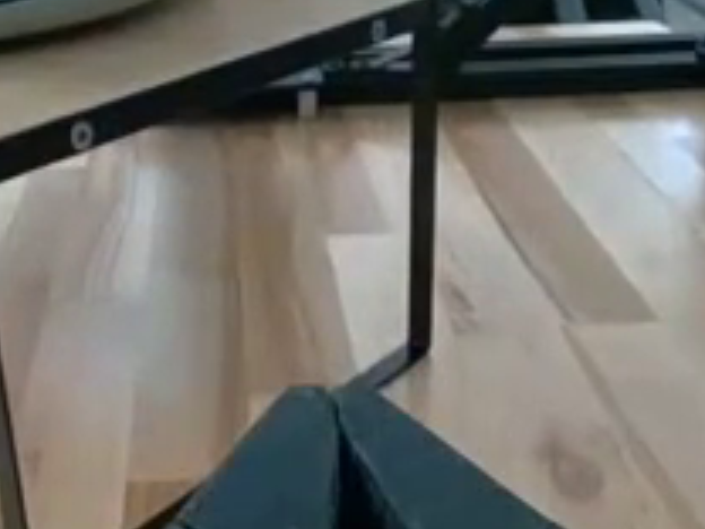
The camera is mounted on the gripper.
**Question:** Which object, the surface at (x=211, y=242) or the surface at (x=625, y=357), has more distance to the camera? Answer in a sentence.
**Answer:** Given the surface at (x=211, y=242) and the surface at (x=625, y=357), the farther one from the lens is the surface at (x=211, y=242).

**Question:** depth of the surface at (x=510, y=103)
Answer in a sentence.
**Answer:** The z-distance from the camera to the surface at (x=510, y=103) is 74.9 centimeters.

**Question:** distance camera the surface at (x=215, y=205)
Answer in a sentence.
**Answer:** From where the picture was taken, the surface at (x=215, y=205) is about 59.5 centimeters away.

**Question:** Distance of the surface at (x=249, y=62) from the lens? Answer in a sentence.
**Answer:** From where the picture was taken, the surface at (x=249, y=62) is about 32.1 centimeters away.

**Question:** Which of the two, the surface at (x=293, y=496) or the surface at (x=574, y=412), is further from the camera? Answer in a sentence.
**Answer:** Given the surface at (x=293, y=496) and the surface at (x=574, y=412), the farther one from the lens is the surface at (x=574, y=412).

